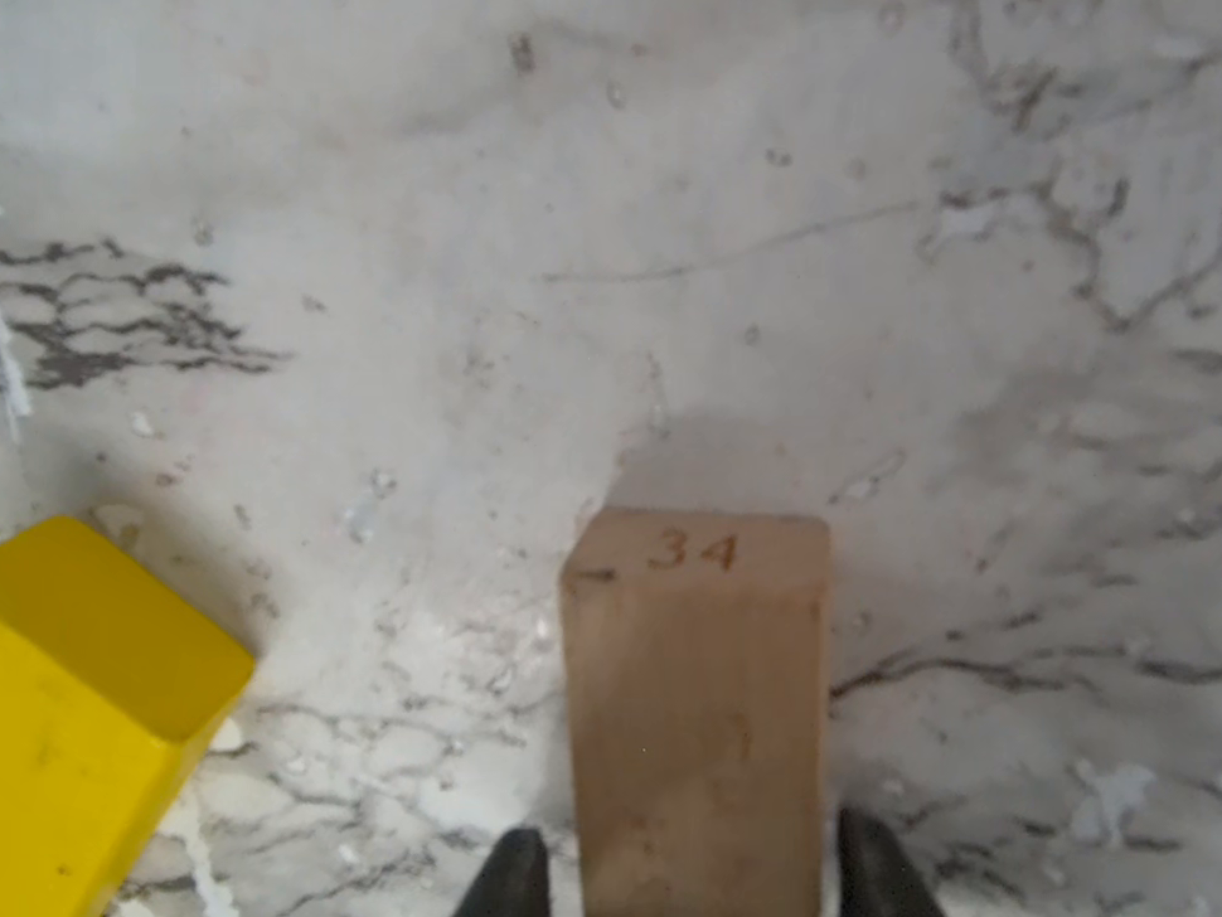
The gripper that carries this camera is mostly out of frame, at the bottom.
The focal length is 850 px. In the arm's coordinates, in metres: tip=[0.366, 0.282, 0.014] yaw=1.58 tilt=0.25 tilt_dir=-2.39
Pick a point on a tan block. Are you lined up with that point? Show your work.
Tan block: pixel (698, 698)
Going straight down, the gripper lands at: (675, 883)
Error right in the picture: about 0.003 m
Error up in the picture: about 0.031 m
Picture right, in the arm's axes = (cos(yaw), sin(yaw)) = (cos(1.58), sin(1.58)) = (-0.009, 1.000)
Picture up, in the arm's axes = (-sin(yaw), cos(yaw)) = (-1.000, -0.009)
Move = error right * picture right + error up * picture up = 0.003 * (-0.009, 1.000) + 0.031 * (-1.000, -0.009) = (-0.031, 0.003) m
Goal = tip + move = (0.366, 0.282) + (-0.031, 0.003) = (0.335, 0.285) m
Distance to move = sqrt((-0.031)^2 + 0.003^2) = 0.031 m
Lined up (within 0.02 m)? 0.031 >= 0.02, so no
